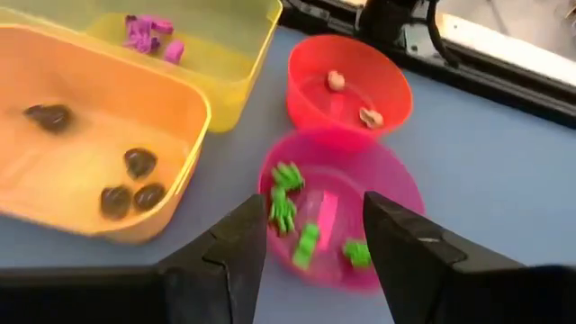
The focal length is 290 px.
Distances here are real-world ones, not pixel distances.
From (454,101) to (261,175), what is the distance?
0.969 ft

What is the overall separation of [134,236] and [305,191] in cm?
12.5

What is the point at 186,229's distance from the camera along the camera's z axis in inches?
7.89

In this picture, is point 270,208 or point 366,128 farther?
point 366,128

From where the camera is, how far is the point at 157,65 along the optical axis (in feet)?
0.619

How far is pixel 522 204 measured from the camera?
28.9cm

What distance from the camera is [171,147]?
224 mm

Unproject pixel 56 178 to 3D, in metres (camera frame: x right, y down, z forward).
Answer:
(-0.154, 0.012, 0.193)

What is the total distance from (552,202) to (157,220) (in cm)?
37.7

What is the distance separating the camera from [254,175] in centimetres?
23.5

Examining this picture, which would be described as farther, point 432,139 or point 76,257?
point 432,139

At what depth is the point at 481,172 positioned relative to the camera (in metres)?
0.301

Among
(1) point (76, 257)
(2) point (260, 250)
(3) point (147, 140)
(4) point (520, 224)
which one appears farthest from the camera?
(4) point (520, 224)

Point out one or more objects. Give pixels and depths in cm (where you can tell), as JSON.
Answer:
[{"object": "pale yellow tray", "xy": [225, 54], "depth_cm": 30.3}, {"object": "orange bowl", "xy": [314, 107]}, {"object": "pink bowl", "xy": [395, 180], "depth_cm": 22.4}]

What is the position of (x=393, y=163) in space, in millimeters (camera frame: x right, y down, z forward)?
(83, 2, 223)

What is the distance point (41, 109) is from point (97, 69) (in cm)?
5.0

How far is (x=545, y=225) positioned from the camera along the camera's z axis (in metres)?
0.281

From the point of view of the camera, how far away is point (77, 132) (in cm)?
21.4
